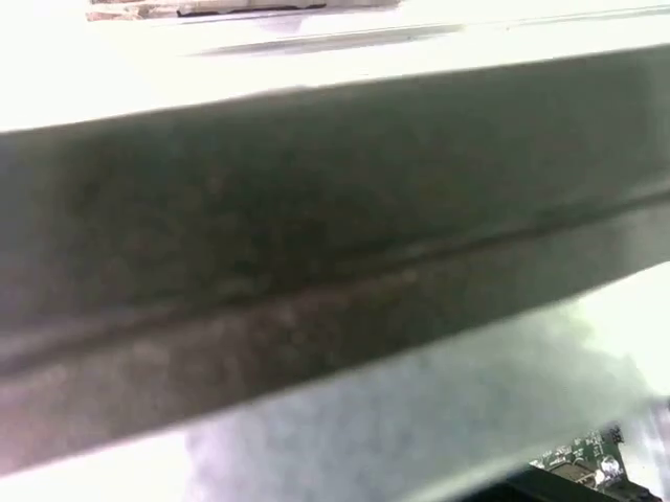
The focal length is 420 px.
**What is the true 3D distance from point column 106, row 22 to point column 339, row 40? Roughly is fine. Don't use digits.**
Eleven centimetres

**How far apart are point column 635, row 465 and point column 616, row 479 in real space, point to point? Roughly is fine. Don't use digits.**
Three centimetres

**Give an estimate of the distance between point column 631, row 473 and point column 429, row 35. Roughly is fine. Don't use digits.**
Twenty-five centimetres

